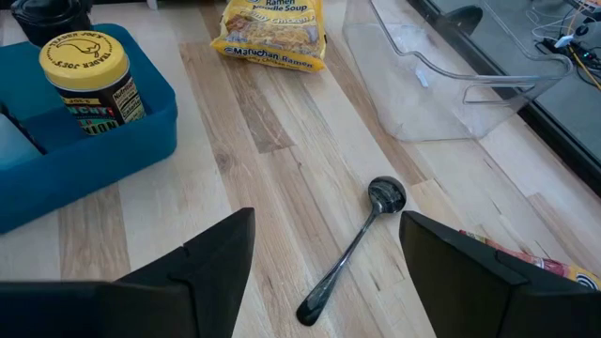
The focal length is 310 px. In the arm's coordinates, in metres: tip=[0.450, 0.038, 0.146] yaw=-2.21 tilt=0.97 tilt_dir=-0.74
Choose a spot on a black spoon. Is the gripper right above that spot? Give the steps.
Black spoon: at (357, 238)
Going straight down, the gripper lands at: (286, 307)
Gap right in the image ≈ 0.062 m
Gap up in the image ≈ 0.057 m
Image right, in the arm's axes = (cos(yaw), sin(yaw)) = (cos(-2.21), sin(-2.21)) = (-0.597, -0.803)
Image up, in the arm's axes = (-sin(yaw), cos(yaw)) = (0.803, -0.597)
Move = gap right × image right + gap up × image up = 0.062 × (-0.597, -0.803) + 0.057 × (0.803, -0.597) = (0.009, -0.084) m
New position = tip + move = (0.450, 0.038) + (0.009, -0.084) = (0.459, -0.046) m
Length of the move = √(0.009² + (-0.084)²) = 0.084 m
Lined up (within 0.02 m)? 0.084 ≥ 0.02, so no
